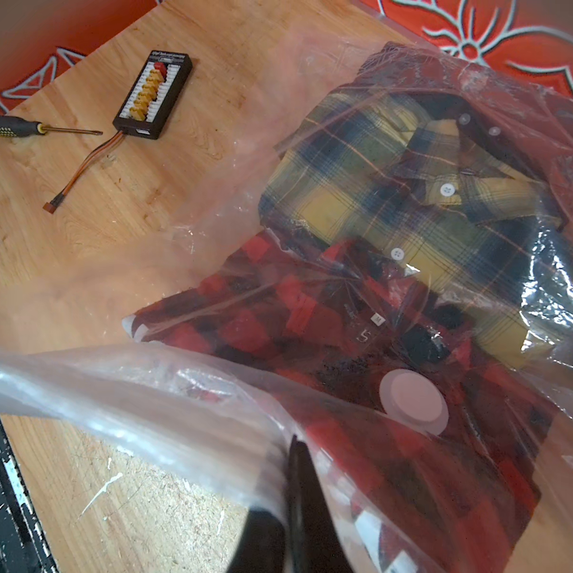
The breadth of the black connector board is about 7.1 centimetres.
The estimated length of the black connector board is 14.7 centimetres.
